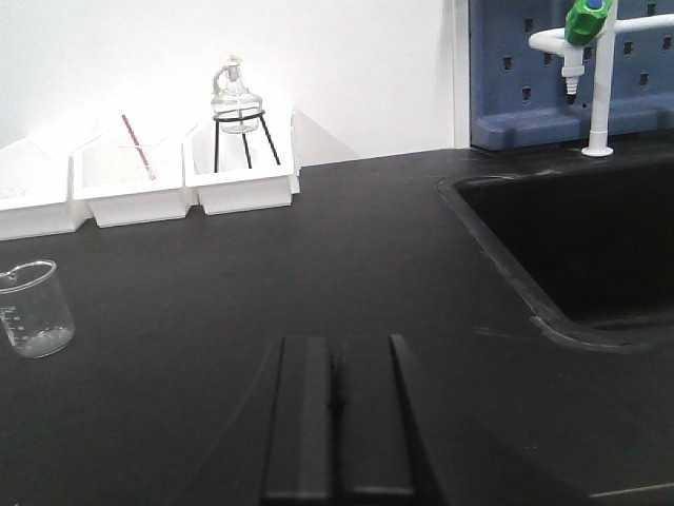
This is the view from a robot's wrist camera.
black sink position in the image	590,237
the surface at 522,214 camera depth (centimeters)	78.1
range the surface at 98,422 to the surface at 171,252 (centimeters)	29.9
